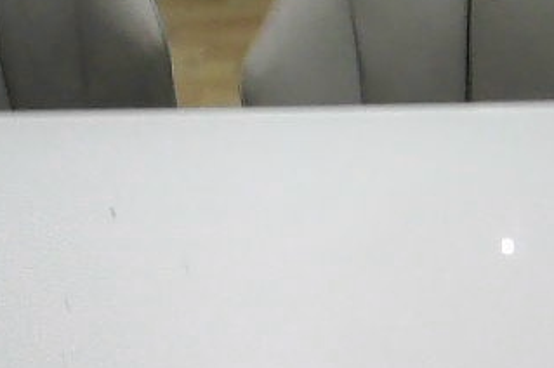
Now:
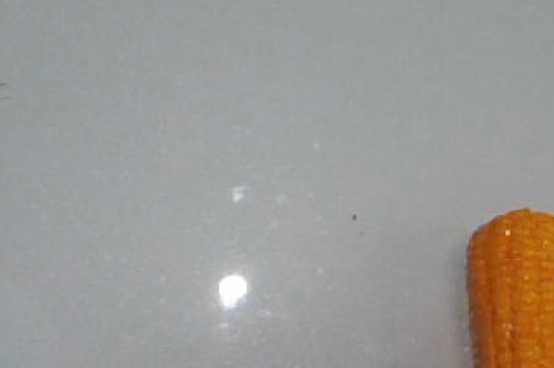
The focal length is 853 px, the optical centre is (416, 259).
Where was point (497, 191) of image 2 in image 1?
out of view
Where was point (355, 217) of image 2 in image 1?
out of view
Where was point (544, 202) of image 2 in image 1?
out of view
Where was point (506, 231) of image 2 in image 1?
out of view
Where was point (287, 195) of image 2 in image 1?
out of view
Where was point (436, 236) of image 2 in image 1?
out of view
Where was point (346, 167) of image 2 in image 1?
out of view
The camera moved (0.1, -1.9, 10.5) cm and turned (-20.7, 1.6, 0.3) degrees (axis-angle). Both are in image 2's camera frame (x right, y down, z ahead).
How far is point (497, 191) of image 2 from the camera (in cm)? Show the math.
In image 1: out of view, so can't triangulate
Depth by eye: about 39.1 cm
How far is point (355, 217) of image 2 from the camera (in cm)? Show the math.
In image 1: out of view, so can't triangulate
Depth by eye: about 38.7 cm
